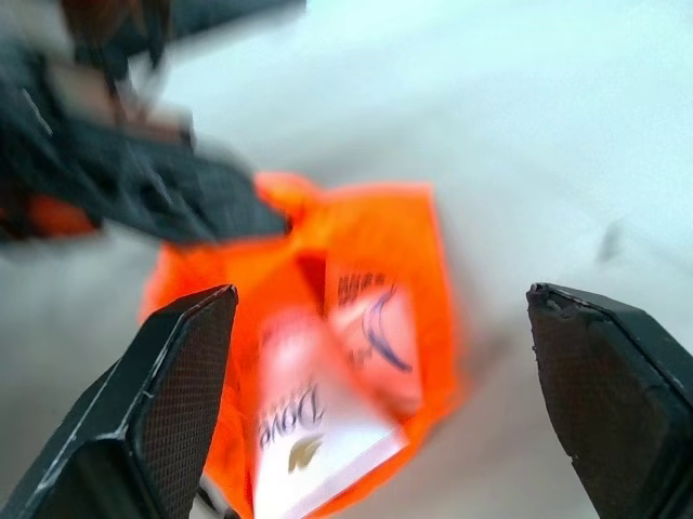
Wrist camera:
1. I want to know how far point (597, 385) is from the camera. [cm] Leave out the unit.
7.3
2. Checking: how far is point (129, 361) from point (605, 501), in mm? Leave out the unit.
81
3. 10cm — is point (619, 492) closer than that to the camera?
yes
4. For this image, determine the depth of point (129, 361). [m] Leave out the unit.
0.066
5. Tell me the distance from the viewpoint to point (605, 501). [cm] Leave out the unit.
7.0
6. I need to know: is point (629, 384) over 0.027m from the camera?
yes
